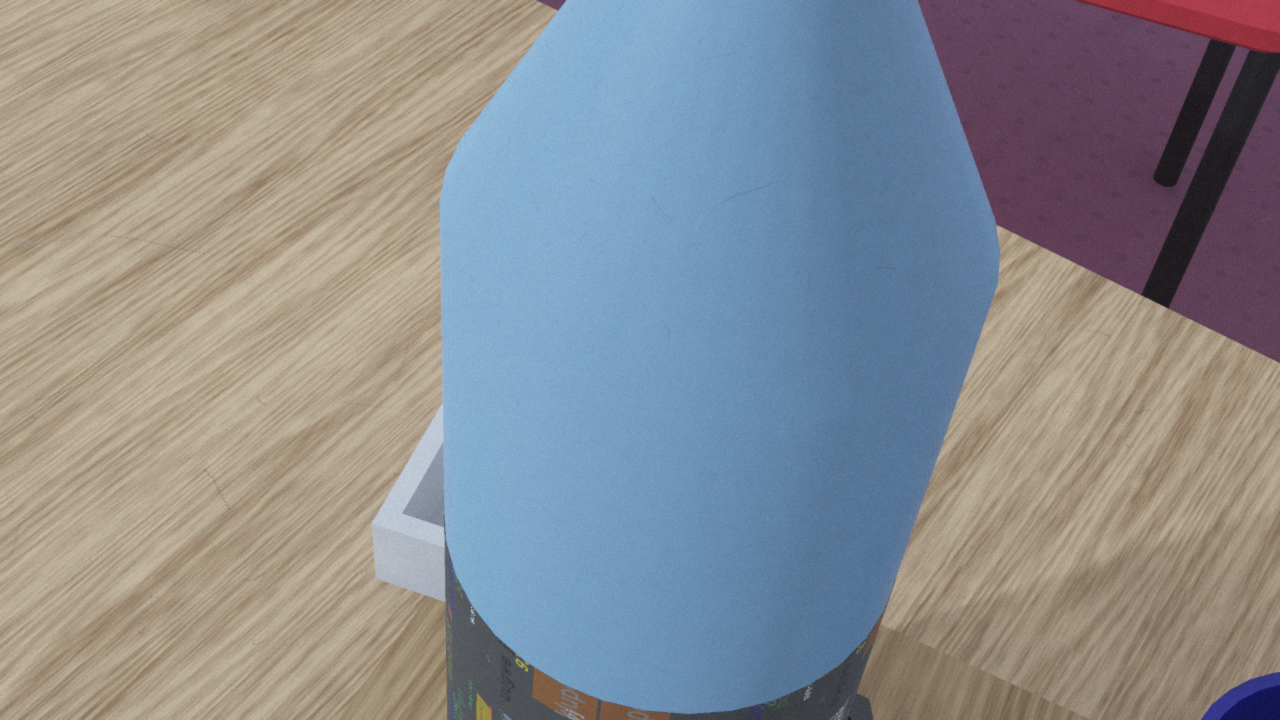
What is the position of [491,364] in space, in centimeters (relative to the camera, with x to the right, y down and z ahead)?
(-2.2, 0.1, 23.0)

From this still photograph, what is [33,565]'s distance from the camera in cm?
46.4

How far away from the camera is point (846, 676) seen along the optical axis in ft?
0.949

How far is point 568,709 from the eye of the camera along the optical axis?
0.912 ft

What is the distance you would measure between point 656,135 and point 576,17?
0.077 ft

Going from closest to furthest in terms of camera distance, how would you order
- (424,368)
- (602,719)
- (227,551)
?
(602,719) < (227,551) < (424,368)

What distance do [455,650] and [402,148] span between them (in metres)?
0.338

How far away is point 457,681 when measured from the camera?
0.312 m

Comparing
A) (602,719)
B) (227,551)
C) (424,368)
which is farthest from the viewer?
(424,368)

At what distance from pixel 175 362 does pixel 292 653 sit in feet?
0.407

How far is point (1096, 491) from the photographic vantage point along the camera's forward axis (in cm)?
51.8

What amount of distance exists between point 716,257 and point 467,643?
11.8 centimetres

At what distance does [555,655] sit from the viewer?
26.8 cm

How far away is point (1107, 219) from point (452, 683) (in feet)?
5.170

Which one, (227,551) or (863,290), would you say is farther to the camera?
(227,551)

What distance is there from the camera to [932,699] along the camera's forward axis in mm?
457

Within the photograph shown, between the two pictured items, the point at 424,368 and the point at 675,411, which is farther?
the point at 424,368

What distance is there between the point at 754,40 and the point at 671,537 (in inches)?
3.04

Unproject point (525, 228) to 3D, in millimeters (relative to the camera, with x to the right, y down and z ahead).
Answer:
(-16, -18, 219)

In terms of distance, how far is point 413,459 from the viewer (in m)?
0.468

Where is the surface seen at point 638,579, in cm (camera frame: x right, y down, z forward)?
(0.0, 3.4, 24.4)

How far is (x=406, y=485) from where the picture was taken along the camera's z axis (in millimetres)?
461
